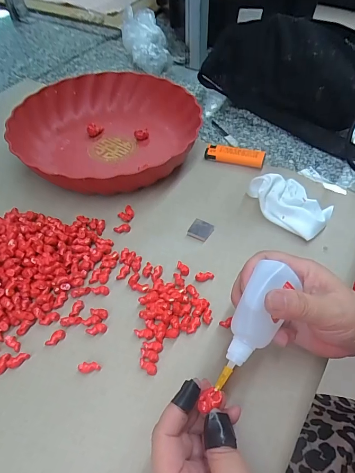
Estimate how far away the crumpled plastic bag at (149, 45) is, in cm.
60.7
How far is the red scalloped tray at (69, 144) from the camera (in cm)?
44.6
